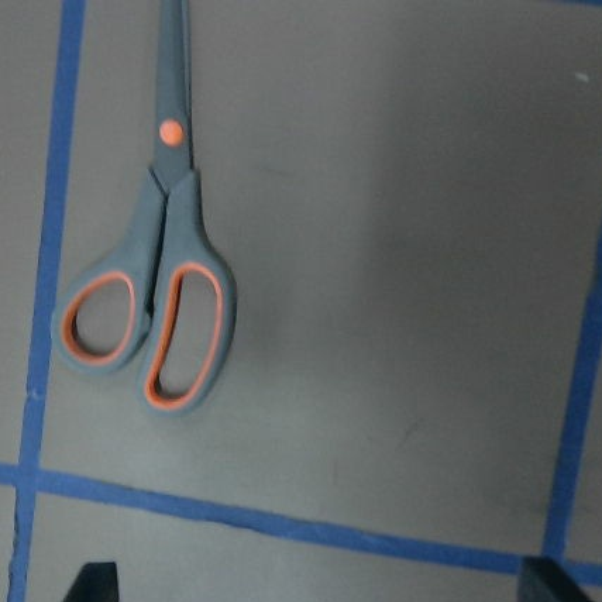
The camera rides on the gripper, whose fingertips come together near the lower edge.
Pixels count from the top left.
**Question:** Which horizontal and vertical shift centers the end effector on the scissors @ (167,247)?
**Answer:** Left by 54 millimeters, up by 85 millimeters.

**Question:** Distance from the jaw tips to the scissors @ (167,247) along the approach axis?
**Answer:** Around 132 millimeters.

